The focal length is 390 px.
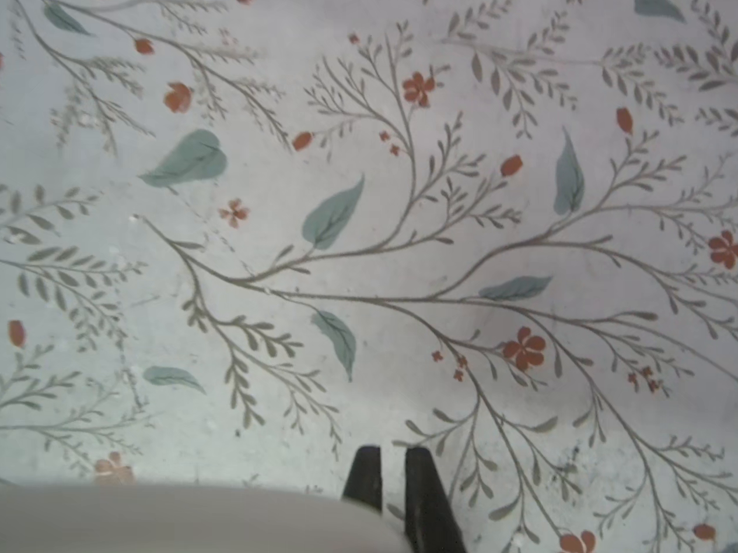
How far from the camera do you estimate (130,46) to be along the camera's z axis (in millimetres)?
161

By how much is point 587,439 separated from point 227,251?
0.518 feet

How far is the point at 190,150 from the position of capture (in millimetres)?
160

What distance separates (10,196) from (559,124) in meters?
0.223

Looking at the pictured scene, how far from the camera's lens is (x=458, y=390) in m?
0.155

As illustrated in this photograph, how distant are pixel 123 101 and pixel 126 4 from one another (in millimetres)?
38

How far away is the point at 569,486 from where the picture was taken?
0.501ft

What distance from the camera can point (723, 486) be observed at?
15.0 cm

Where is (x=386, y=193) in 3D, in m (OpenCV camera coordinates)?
(0.008, -0.032, 0.157)

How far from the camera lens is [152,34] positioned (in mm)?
161

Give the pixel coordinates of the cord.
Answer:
(111, 524)

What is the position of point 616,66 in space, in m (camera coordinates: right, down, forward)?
(0.104, -0.082, 0.152)

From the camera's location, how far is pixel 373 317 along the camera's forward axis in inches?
6.17

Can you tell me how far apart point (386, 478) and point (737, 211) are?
6.87 inches

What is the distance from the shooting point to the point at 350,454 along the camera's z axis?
157 millimetres
